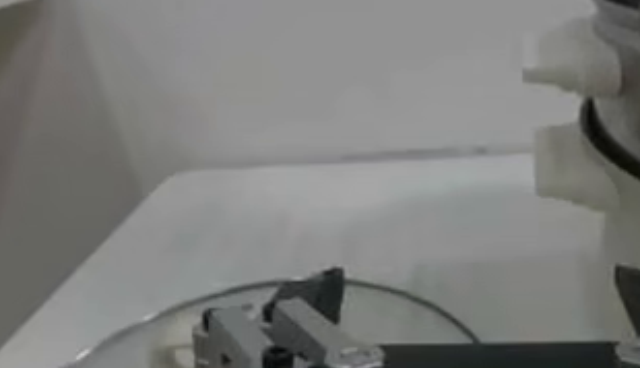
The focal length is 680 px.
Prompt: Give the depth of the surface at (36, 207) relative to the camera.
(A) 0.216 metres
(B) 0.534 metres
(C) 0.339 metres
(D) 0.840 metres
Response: (D) 0.840 metres

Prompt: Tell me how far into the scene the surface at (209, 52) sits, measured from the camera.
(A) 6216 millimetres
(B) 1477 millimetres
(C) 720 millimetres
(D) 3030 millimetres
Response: (C) 720 millimetres

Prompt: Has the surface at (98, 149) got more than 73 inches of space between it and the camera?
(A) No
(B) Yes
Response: (A) No

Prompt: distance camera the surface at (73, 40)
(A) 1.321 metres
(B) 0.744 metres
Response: (B) 0.744 metres

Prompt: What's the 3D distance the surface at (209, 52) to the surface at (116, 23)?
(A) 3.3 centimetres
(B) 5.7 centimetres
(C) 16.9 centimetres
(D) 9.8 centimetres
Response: (D) 9.8 centimetres

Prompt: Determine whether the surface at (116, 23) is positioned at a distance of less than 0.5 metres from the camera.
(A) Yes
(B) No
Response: (B) No

